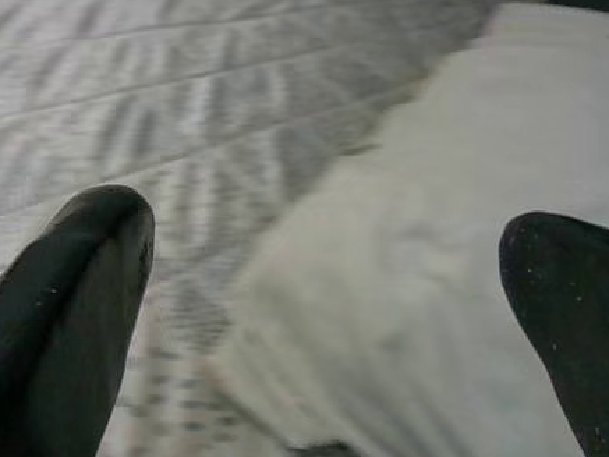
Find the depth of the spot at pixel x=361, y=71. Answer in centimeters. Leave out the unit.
65.8
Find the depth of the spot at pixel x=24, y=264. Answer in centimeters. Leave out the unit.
7.1
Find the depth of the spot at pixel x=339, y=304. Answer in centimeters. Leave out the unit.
27.8
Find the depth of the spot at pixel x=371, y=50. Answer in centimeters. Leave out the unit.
70.8
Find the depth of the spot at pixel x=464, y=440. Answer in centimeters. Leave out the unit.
25.0
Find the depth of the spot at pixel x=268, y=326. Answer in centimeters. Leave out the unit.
30.6
